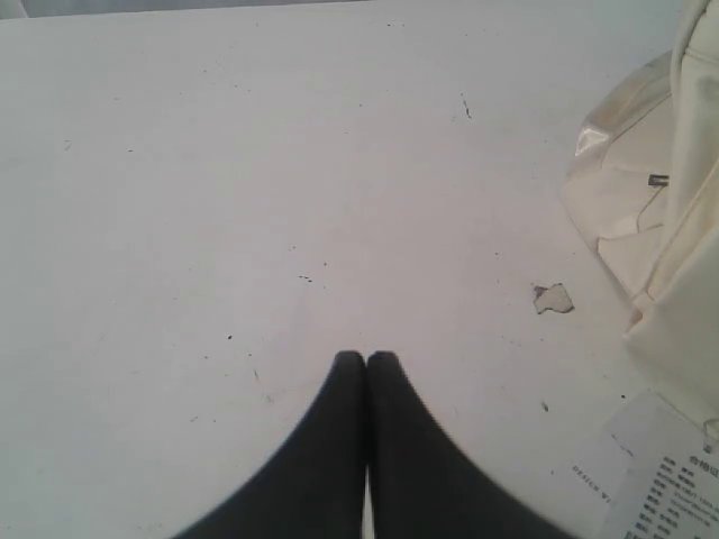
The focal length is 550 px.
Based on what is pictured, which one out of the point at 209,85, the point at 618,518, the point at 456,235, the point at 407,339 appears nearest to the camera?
the point at 618,518

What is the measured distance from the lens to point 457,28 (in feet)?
1.938

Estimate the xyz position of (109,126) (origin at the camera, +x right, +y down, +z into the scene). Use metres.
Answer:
(-0.204, -0.097, 0.458)

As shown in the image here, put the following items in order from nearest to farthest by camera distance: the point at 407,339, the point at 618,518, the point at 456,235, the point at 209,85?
the point at 618,518, the point at 407,339, the point at 456,235, the point at 209,85

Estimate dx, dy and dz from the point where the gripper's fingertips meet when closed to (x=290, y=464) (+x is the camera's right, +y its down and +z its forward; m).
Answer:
(-0.011, -0.002, -0.044)

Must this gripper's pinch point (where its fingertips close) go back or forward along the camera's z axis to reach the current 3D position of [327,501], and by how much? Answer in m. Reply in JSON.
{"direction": "back", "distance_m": 0.053}

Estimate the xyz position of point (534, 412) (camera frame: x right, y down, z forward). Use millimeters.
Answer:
(80, 76, 252)

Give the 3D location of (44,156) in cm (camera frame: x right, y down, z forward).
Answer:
(-23.8, -6.7, 42.5)

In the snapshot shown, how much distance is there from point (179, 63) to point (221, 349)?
1.191 ft

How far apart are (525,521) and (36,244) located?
1.203ft

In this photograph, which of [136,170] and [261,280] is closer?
[261,280]

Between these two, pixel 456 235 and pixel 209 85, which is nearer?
pixel 456 235

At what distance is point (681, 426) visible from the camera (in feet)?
0.802

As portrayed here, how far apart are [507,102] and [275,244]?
244 millimetres

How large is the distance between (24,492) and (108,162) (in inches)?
9.85

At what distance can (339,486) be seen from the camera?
2.75 inches

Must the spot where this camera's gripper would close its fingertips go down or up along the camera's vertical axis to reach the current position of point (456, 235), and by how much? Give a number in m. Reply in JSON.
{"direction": "up", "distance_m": 0.038}

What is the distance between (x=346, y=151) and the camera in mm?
418

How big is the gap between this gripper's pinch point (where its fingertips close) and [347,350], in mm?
161

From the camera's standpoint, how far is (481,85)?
0.488 m

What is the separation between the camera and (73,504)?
0.234m

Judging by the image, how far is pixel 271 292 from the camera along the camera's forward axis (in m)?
0.315

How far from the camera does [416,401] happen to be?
0.092 m

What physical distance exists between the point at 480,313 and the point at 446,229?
7.0 cm

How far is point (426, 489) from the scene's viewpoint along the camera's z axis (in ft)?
0.227

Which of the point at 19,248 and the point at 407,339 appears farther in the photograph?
the point at 19,248

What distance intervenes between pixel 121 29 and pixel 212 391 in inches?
19.69
